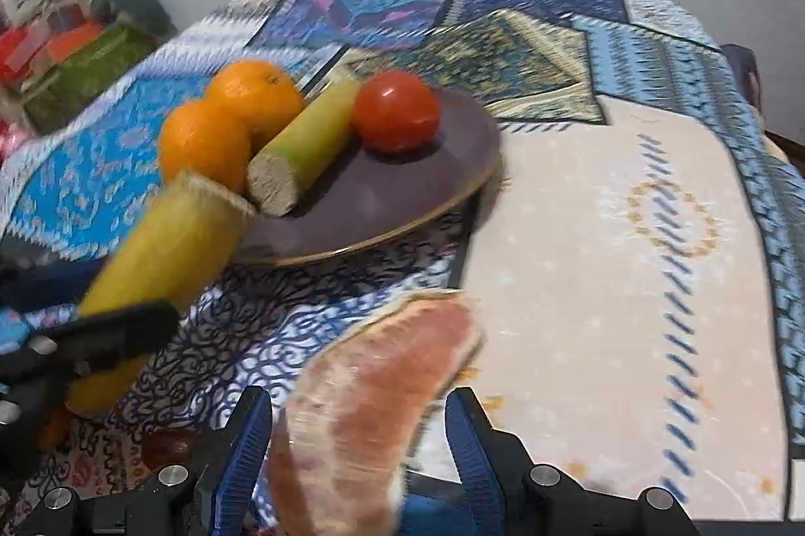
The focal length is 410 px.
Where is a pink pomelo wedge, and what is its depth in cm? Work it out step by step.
Position in the image: (367, 416)
Edges: (295, 381), (418, 438)
Size in the image = sqrt((418 - 295)^2 + (438 - 381)^2) = 136 px
Physical size ≈ 4.5 cm
Depth = focal length * physical size / size in the image = 410 * 4.5 / 136 = 13.6 cm
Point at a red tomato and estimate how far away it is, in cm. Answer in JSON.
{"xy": [396, 111], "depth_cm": 19.2}
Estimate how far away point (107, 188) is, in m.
0.27
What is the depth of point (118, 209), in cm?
25.6
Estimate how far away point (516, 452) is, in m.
0.09
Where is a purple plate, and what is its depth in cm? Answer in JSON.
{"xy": [419, 193], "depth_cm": 19.1}
